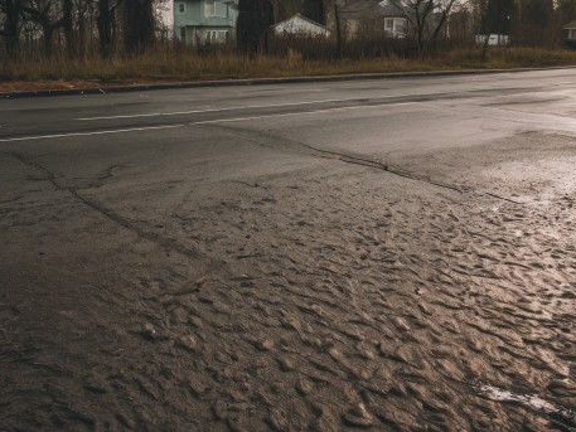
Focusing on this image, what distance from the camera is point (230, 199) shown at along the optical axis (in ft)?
12.9

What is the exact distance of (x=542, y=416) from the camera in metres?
1.63

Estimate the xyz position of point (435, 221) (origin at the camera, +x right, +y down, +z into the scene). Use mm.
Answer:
(926, 32, 3446)

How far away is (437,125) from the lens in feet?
25.6

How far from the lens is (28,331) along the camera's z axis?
207 cm

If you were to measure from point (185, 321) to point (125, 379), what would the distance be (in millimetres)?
414

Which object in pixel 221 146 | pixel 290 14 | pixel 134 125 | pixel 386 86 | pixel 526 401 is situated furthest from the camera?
pixel 290 14

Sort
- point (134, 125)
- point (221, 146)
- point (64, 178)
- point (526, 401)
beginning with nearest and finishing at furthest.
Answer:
point (526, 401)
point (64, 178)
point (221, 146)
point (134, 125)

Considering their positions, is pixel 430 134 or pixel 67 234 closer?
pixel 67 234

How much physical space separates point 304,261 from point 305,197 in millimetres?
1273

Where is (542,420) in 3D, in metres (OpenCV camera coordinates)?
(0.75, 0.60, 1.62)

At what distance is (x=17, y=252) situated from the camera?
9.56 ft

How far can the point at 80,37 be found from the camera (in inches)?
681

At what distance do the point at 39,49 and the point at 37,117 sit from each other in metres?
9.02

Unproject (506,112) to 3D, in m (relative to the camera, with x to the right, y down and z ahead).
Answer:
(3.75, -1.78, 9.43)

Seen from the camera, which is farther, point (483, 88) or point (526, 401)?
point (483, 88)

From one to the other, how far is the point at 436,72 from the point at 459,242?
2029 centimetres

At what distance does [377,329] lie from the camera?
2.10m

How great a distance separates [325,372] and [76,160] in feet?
13.8

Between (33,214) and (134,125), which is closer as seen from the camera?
(33,214)

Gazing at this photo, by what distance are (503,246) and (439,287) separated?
0.75 meters

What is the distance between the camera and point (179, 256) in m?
2.84

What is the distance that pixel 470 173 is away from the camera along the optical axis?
4800 mm
